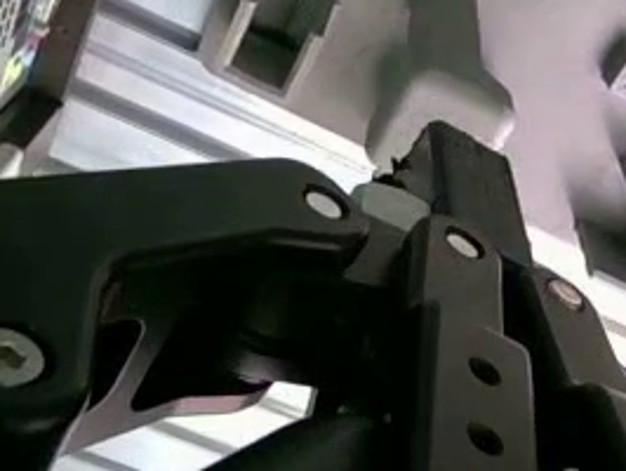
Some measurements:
From where the picture was taken, pixel (238, 109) is about 38.5 cm away.
The range from the camera to pixel (521, 267) is 13.3 cm.
The estimated depth of pixel (514, 403) from the camera is 9.2 cm.
The distance between the lens and pixel (135, 330) is 10.5 cm.
